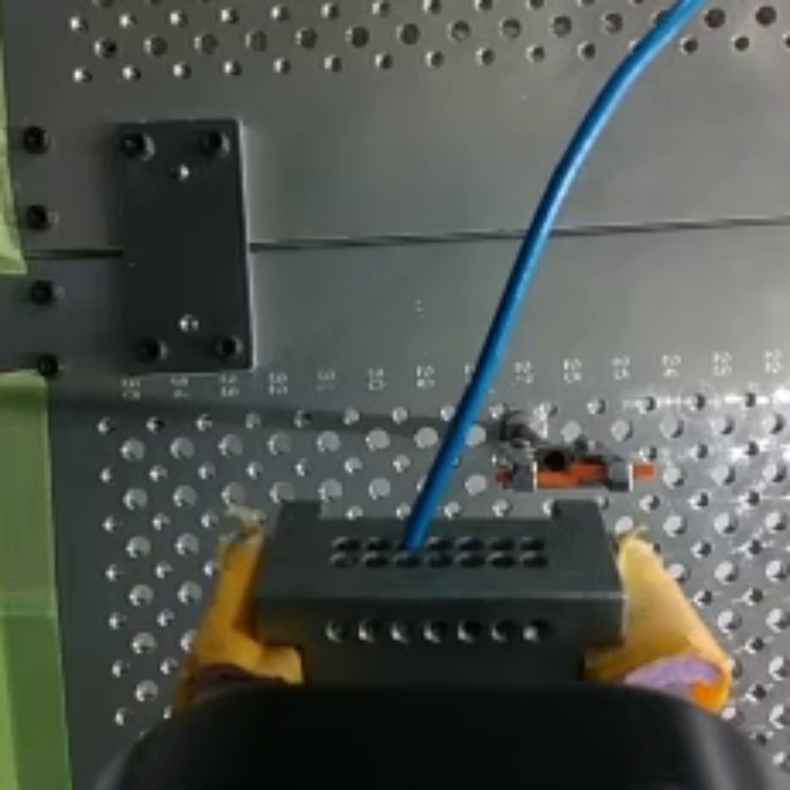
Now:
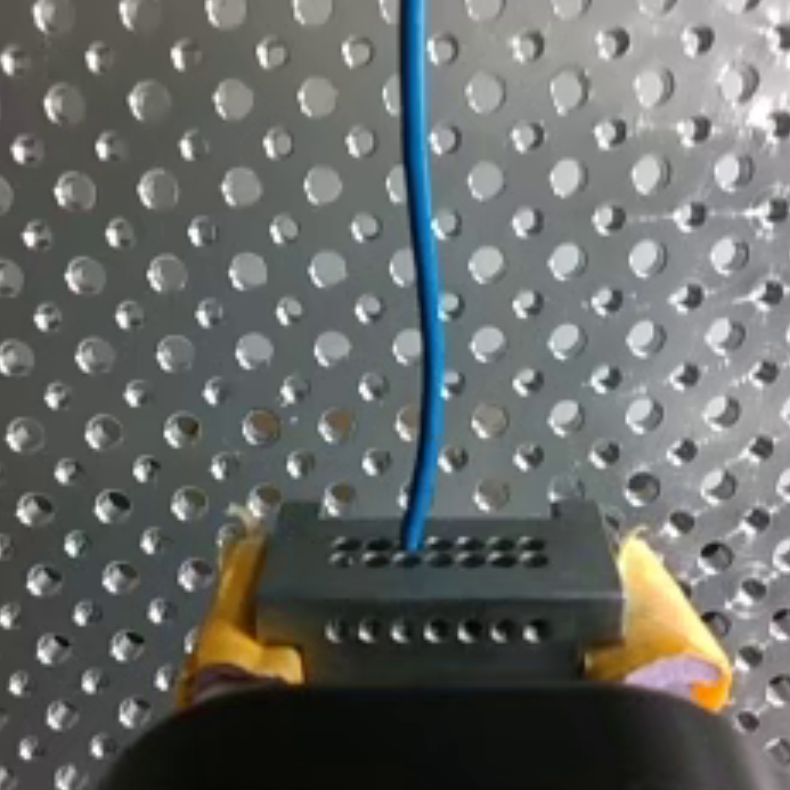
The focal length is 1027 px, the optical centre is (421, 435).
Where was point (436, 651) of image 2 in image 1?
moved
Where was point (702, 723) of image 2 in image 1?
on the gripper
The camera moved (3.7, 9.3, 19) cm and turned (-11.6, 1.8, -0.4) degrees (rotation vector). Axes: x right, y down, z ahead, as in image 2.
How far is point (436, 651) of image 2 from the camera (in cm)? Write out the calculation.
Same point in image 1: it moved, so can't triangulate
Estimated depth ≈ 11.8 cm
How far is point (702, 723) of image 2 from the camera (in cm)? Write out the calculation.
Same point in image 1: it moves with the camera, so can't triangulate
Estimated depth ≈ 8.5 cm
